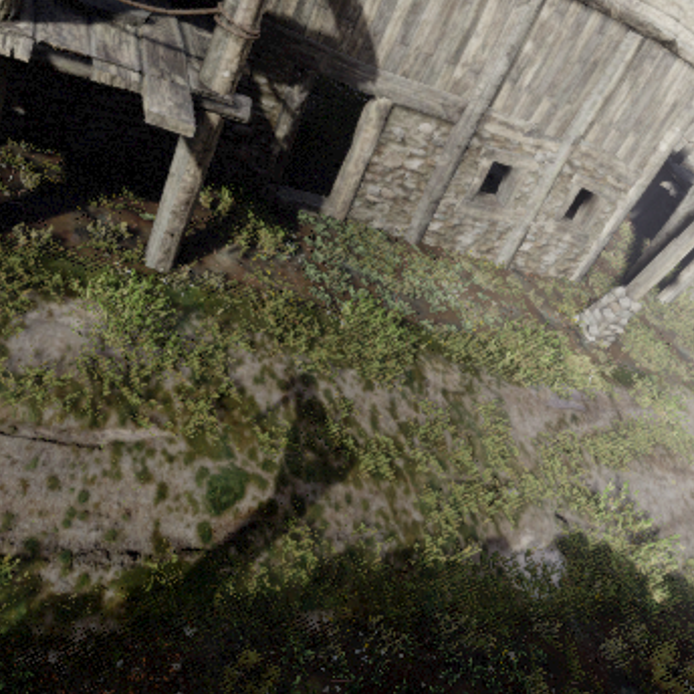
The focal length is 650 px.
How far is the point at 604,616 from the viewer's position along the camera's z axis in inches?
346

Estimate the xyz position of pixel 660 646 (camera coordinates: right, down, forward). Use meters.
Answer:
(4.40, 4.19, 8.64)

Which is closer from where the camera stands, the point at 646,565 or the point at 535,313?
the point at 646,565

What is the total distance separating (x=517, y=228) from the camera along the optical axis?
13.7 metres

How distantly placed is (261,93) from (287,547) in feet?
22.9

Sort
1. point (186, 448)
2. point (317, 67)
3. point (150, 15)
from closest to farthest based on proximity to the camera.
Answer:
point (186, 448) → point (150, 15) → point (317, 67)

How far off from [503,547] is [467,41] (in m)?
7.99

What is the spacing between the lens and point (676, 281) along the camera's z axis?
56.7 ft

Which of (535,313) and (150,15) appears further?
(535,313)

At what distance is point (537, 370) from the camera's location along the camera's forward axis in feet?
38.1

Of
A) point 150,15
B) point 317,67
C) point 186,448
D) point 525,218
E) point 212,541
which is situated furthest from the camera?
point 525,218

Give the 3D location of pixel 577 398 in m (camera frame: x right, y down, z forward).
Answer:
(4.38, 0.98, 11.83)

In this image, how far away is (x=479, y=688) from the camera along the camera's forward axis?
722 cm

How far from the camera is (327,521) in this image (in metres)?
7.60

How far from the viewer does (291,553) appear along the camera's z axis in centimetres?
713

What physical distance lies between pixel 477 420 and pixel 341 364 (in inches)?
93.9

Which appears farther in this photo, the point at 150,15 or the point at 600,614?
the point at 600,614

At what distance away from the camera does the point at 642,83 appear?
12.1 metres

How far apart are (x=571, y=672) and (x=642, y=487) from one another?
13.7 ft

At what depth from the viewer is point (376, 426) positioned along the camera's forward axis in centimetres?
903

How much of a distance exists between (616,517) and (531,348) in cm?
340

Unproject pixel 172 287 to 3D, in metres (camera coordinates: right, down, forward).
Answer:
(-2.37, -0.81, 9.15)

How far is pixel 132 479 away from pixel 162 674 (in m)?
1.94
